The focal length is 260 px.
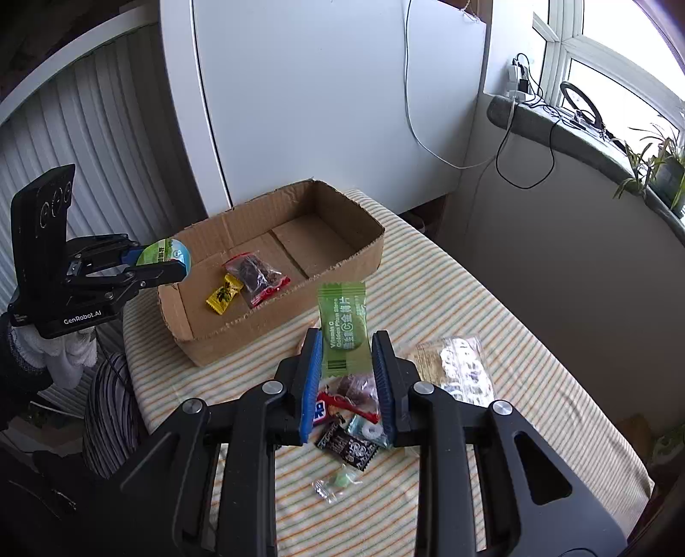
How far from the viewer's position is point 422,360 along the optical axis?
0.223 m

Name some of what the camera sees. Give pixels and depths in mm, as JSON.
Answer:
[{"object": "box", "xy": [274, 253], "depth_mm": 358}, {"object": "green packet", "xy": [342, 325], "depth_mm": 133}]

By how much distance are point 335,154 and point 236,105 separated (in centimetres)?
19.4

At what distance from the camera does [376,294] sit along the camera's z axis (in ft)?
1.044

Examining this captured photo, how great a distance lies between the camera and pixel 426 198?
0.662 meters

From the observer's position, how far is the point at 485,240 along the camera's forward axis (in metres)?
0.681

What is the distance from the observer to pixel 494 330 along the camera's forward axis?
276mm

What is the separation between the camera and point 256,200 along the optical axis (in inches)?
13.75

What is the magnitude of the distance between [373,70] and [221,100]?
24.8 cm

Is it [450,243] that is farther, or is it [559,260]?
[450,243]

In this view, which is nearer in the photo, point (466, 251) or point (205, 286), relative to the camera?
point (205, 286)

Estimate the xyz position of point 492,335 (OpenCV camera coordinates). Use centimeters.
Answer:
(17.6, 7.6, 27.2)

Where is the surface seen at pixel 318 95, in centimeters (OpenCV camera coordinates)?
(-3.8, -26.1, 32.9)

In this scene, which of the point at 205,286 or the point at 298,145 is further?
the point at 298,145

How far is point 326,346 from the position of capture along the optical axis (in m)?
0.126

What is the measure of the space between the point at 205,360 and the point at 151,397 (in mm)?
88

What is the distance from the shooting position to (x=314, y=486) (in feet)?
0.569

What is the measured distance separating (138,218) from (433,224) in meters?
0.824
